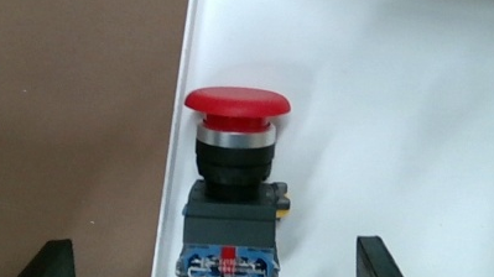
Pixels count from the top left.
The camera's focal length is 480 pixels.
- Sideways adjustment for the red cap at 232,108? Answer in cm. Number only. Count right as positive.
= 0.6
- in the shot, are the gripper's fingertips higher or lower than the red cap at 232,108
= lower
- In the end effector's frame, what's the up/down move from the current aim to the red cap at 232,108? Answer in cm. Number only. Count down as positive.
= -4.9
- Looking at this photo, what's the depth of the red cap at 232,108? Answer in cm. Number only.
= 15.2
